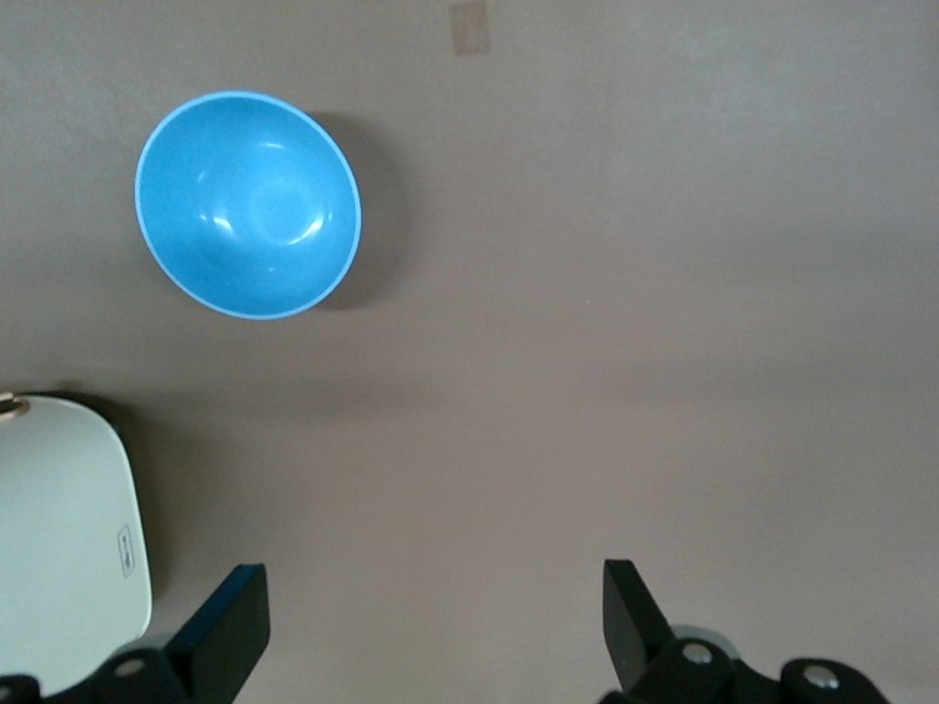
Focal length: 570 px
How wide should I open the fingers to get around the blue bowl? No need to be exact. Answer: Around 14 centimeters
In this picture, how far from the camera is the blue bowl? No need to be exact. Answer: Around 39 centimeters
